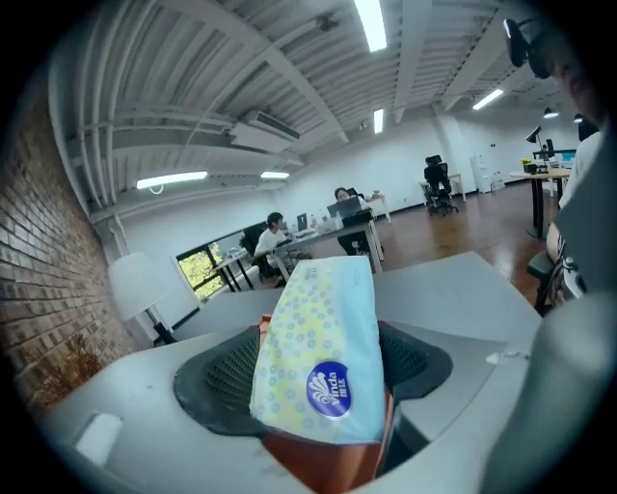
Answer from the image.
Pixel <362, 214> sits 1172 mm from the camera.
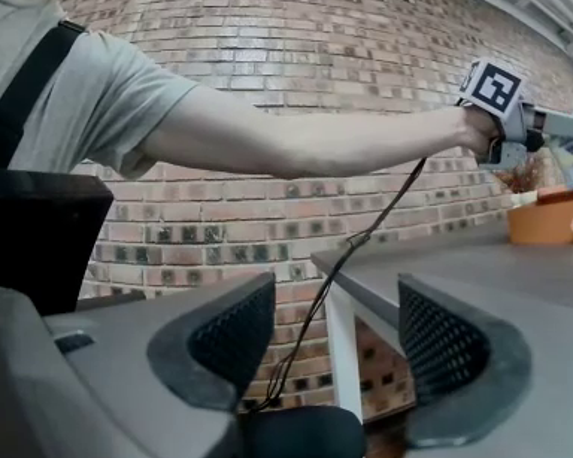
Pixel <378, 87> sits 594 mm from the camera.
